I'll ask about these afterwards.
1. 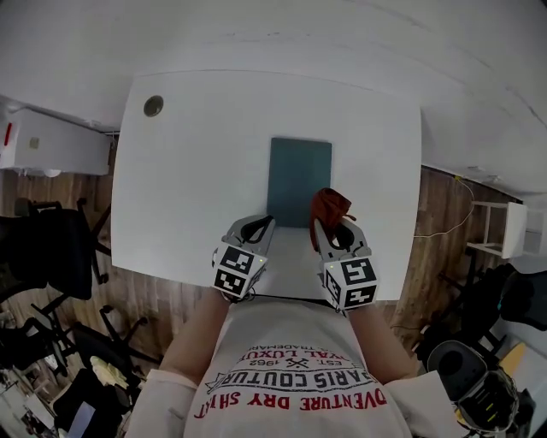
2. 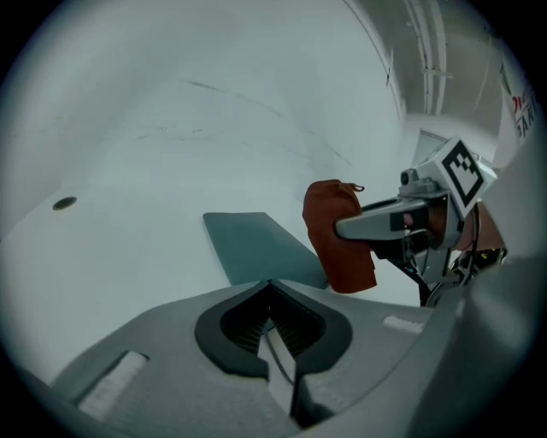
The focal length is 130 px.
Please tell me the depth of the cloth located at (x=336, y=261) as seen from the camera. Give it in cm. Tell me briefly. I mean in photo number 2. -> About 14.6 cm from the camera.
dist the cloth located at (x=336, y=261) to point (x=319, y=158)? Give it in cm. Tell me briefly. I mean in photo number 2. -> 59.4 cm or so.
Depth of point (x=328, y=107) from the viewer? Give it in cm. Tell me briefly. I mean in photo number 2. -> Depth: 47.5 cm.
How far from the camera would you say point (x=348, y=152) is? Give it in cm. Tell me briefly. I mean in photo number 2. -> Looks like 71.7 cm.
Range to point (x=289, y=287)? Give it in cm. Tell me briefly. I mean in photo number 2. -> Approximately 9.2 cm.
